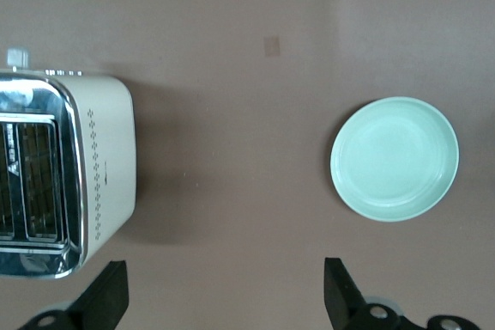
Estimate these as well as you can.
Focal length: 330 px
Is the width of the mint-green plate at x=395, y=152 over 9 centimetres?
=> yes
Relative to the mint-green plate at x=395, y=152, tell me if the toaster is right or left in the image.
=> left
